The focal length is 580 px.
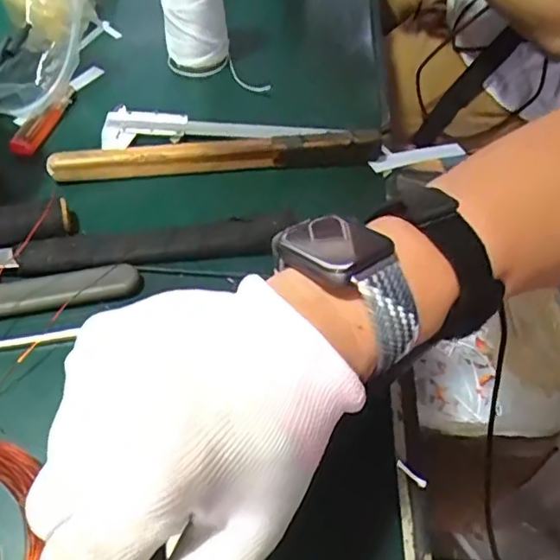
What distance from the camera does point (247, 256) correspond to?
416mm

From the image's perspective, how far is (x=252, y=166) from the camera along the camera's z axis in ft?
1.535

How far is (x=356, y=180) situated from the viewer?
476 mm

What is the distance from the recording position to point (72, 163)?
17.61 inches

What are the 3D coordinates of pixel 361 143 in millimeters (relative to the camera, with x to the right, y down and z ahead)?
(65, -110, 466)

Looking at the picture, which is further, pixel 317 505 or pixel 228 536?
pixel 317 505

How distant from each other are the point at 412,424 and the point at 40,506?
1.783ft

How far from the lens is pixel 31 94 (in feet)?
1.696

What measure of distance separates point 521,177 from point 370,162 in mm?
188

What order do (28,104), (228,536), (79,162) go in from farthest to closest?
(28,104), (79,162), (228,536)

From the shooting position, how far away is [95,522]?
6.76 inches

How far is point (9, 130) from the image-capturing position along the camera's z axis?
1.641 feet

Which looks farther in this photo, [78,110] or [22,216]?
[78,110]

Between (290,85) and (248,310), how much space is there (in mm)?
562

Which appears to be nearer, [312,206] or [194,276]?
[194,276]

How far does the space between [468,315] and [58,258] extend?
283 mm

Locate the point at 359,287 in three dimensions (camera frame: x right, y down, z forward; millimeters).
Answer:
(30, 3, 216)

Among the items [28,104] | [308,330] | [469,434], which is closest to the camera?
[308,330]

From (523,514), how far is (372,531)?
2.675 ft

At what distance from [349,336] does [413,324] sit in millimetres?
27

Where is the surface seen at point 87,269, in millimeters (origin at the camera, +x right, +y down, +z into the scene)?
(-132, -7, 401)

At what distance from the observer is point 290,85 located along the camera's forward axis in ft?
2.377

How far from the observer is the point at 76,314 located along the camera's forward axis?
0.387m
